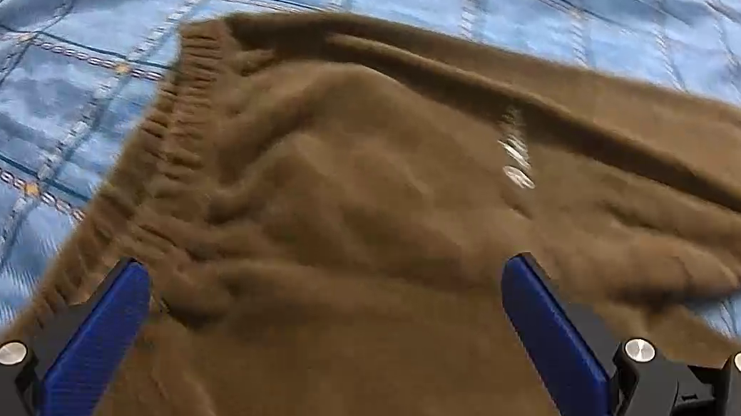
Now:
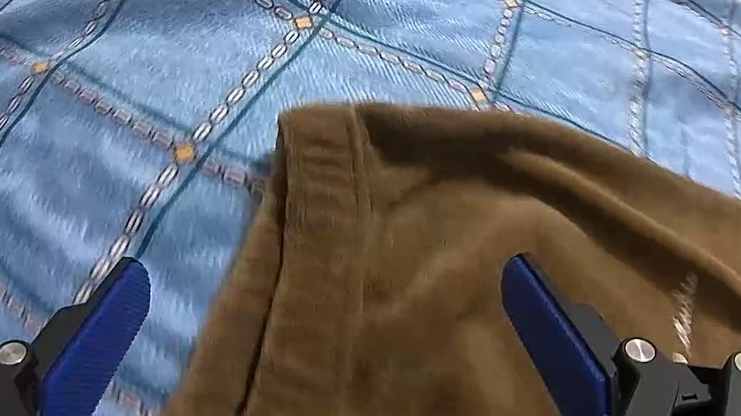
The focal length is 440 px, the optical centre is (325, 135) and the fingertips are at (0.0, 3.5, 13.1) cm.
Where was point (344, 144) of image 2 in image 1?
[214, 36]
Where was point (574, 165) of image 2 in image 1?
[395, 43]
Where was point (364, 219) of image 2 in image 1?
[227, 75]
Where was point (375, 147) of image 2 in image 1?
[237, 39]
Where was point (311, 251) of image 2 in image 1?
[193, 92]
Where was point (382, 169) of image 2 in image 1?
[242, 51]
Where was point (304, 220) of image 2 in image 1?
[188, 78]
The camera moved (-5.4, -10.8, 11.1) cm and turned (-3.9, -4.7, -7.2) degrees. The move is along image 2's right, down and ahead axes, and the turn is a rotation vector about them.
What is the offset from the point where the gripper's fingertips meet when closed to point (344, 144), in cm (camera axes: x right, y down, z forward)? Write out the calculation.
Match in image 1: (214, 36)
Lens distortion: small
With the camera's turn undone = (214, 36) rotated by (3.9, 4.7, 7.2) degrees = (265, -5)
Parallax in y = -5 − 144 = -149 px
Pixels from centre = -5 − 135 = -140 px
Depth = (focal length × move down − pixels from centre × move ahead) / parallax = (440 × (-10.8) − (-140) × 11.1) / (-149) = (-4752 − (-1554)) / (-149) = -3198 / (-149) = 21.5 cm
Right of the camera = (x − centre x) × depth / focal length = (344 − 325) × 21.5 / 440 = 0.9 cm
Down from the camera = (y − centre y) × depth / focal length = (144 − 135) × 21.5 / 440 = 0.4 cm
From the fingertips = (right, down, depth) − fingertips = (0.9, 0.4, 21.5) − (0.0, 3.5, 13.1) = (0.9, -3.1, 8.4) cm
If I closed now, would that point be between the fingertips? no
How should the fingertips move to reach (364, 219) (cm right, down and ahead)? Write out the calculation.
Match in image 1: (227, 75)
Lens distortion: small
With the camera's turn undone = (227, 75) rotated by (3.9, 4.7, 7.2) degrees = (273, 36)
Parallax in y = 36 − 219 = -183 px
Pixels from centre = 36 − 135 = -99 px
Depth = (focal length × move down − pixels from centre × move ahead) / parallax = (440 × (-10.8) − (-99) × 11.1) / (-183) = (-4752 − (-1098.9)) / (-183) = -3653.1 / (-183) = 20.0 cm
Right of the camera = (x − centre x) × depth / focal length = (364 − 325) × 20.0 / 440 = 1.8 cm
Down from the camera = (y − centre y) × depth / focal length = (219 − 135) × 20.0 / 440 = 3.8 cm
From the fingertips = (right, down, depth) − fingertips = (1.8, 3.8, 20.0) − (0.0, 3.5, 13.1) = (1.8, 0.3, 6.9) cm
If I closed now, would that point be between the fingertips? no
